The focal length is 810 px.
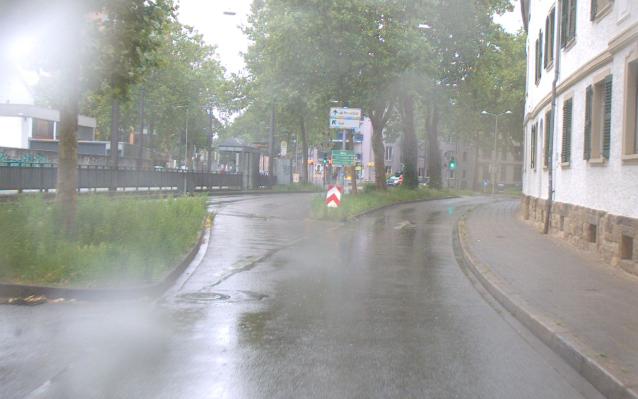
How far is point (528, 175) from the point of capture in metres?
30.6

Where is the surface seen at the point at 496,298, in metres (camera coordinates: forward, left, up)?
(10.58, -2.32, -1.24)

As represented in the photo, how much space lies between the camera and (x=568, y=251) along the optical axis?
16.6m

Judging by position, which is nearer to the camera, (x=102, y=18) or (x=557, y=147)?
(x=102, y=18)

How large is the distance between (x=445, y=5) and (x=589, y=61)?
32064 mm

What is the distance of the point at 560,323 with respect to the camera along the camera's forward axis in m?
8.03

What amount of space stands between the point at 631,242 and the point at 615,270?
0.80m

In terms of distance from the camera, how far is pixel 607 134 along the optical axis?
15.6m

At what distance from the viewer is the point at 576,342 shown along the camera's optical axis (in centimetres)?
730

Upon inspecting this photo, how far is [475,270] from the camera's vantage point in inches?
560

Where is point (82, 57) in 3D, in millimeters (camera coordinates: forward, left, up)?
(14217, 4078, 2341)

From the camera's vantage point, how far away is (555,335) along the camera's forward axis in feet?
25.7

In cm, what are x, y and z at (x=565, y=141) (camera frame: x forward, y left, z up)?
(2088, -643, 144)

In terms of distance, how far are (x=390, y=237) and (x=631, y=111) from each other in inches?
875

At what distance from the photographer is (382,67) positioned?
39.5 metres

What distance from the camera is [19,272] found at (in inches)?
402

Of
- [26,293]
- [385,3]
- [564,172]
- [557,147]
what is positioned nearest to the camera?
[26,293]

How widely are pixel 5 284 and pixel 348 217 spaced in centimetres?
2065

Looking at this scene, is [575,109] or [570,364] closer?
[570,364]

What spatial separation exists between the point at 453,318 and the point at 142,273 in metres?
4.02

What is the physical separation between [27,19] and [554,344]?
11482 millimetres

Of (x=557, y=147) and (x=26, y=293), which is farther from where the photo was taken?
(x=557, y=147)

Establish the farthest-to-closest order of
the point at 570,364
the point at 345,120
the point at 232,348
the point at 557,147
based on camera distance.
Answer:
the point at 345,120 → the point at 557,147 → the point at 232,348 → the point at 570,364
